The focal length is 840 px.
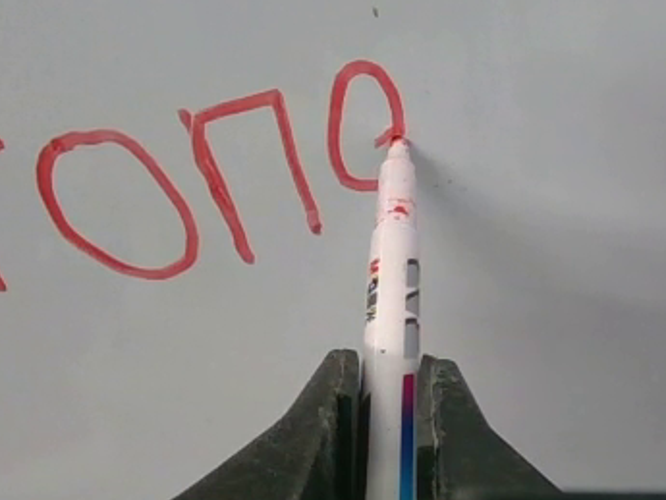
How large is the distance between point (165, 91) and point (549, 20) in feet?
0.271

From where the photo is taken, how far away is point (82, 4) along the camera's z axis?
0.560ft

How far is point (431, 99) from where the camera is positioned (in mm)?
185

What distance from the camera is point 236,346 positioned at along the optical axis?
22.4 cm

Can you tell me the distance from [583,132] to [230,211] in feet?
0.278

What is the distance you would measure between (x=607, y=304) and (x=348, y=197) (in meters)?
0.080

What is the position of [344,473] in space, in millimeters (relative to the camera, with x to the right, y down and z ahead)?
(2, 32, 119)

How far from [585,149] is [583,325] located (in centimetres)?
5.6

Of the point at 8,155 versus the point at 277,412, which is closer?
the point at 8,155

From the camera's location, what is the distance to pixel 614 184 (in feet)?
0.658

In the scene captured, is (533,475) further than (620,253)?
No

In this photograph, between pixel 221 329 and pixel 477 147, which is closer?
pixel 477 147

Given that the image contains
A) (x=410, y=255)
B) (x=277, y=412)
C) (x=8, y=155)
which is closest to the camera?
(x=410, y=255)

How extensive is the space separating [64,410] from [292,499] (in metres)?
0.163

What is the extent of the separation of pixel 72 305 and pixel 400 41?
0.340ft

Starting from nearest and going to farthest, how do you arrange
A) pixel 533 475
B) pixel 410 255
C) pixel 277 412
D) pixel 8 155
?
pixel 533 475 < pixel 410 255 < pixel 8 155 < pixel 277 412

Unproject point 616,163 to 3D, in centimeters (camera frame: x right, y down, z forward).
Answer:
(6.9, -2.1, 19.7)

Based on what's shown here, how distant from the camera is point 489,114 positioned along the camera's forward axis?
0.617 feet

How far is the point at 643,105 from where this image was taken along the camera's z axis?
0.188 meters

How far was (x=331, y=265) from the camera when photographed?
0.210 meters

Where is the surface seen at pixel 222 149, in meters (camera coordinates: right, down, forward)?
(-0.024, -0.022, 0.191)

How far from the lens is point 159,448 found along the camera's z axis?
0.245m

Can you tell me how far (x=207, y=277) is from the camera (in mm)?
211
